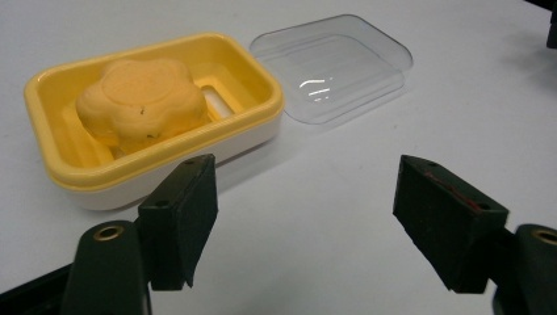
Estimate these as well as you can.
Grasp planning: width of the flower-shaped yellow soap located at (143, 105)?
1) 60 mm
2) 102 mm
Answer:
1)
